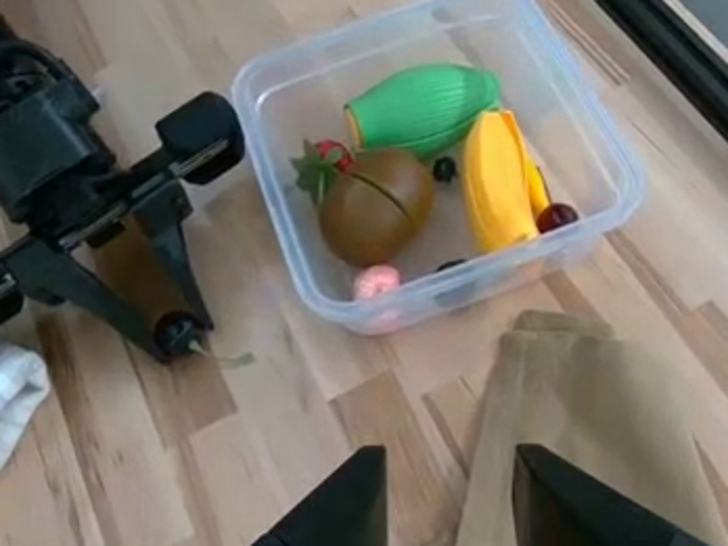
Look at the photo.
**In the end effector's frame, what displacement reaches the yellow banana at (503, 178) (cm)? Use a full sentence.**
Measured from the fingertips in the gripper frame, the yellow banana at (503, 178) lies 4.6 cm right, 1.8 cm up and 27.0 cm forward.

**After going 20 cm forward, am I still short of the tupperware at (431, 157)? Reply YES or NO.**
YES

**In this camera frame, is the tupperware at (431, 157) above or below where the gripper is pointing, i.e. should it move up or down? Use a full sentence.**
To point straight at the tupperware at (431, 157), the robot's hand shifts in its camera picture up.

